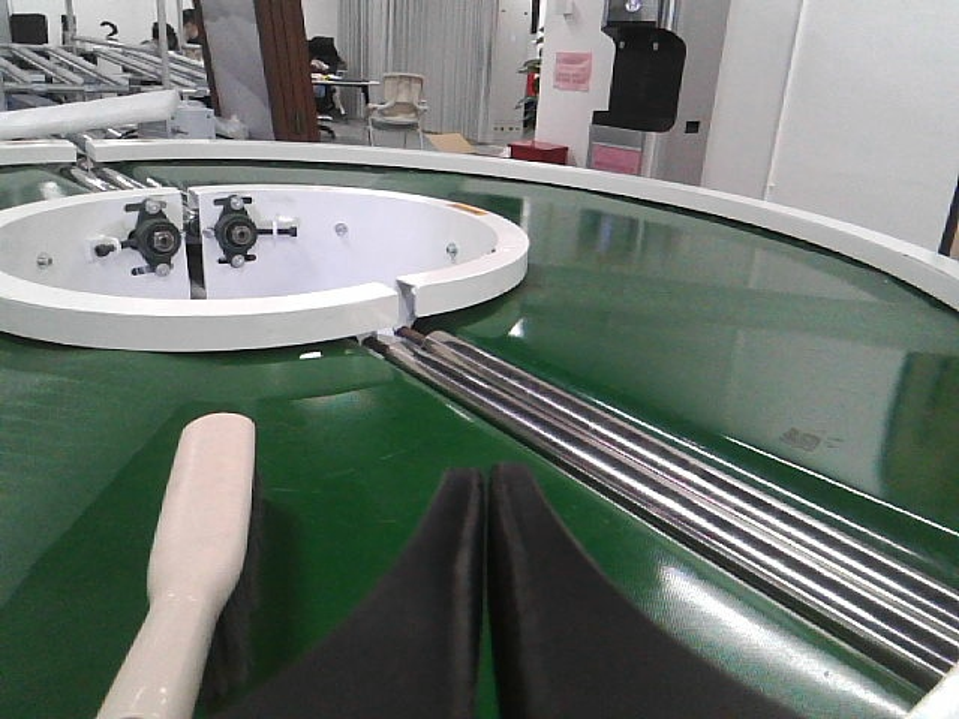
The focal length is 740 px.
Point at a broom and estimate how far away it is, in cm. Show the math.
Location: (195, 539)
Edges: (149, 560), (235, 586)
Span in pixels = √((235 - 149)² + (586 - 560)²) = 90 px
True span ≈ 3.7 cm
Depth = focal length · true span / span in pixels = 740 · 3.7 / 90 = 30.4 cm
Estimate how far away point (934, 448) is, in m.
0.544
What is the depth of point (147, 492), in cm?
43.3
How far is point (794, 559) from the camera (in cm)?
40.9
